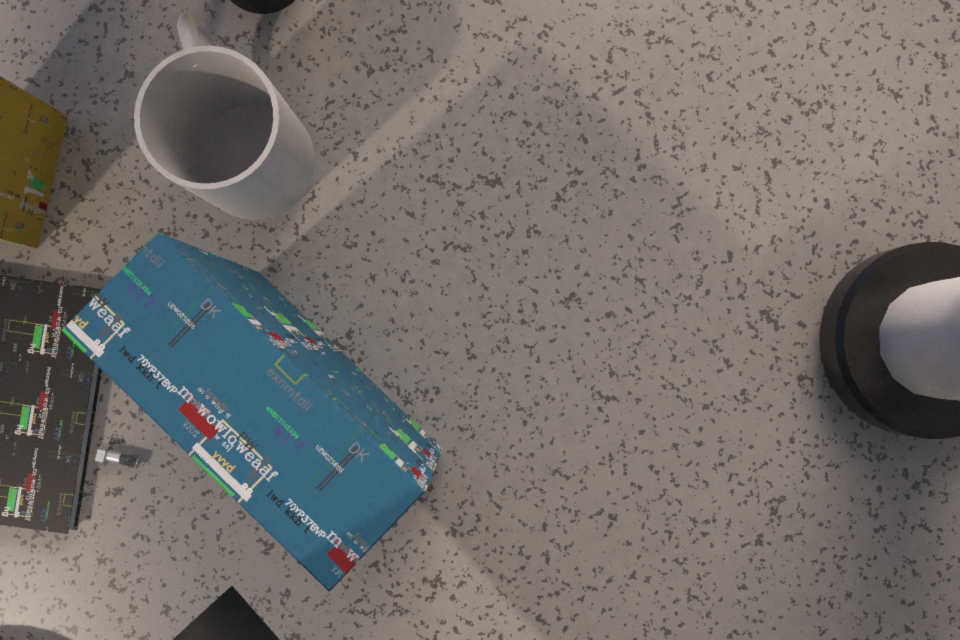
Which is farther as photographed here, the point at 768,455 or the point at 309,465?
the point at 768,455

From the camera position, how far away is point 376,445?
1.368 feet

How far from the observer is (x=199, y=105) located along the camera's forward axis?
1.902 ft

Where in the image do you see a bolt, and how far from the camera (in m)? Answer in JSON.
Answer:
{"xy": [115, 457], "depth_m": 0.601}

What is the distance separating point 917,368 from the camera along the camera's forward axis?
539mm

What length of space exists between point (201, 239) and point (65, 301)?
9.2cm

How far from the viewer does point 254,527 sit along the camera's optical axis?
0.610m

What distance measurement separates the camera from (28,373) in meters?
0.599

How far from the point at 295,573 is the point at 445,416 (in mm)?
138

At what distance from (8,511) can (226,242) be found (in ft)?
0.707

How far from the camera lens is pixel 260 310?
47.4 centimetres

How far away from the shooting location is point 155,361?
0.418 m

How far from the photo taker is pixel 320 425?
16.41 inches

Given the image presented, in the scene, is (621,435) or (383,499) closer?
(383,499)

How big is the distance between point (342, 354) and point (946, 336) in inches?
13.69

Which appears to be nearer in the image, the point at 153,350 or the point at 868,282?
the point at 153,350

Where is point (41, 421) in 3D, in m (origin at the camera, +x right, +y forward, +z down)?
(-0.275, 0.598, 0.064)

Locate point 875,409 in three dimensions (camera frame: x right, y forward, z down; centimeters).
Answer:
(24.0, 57.8, 5.4)
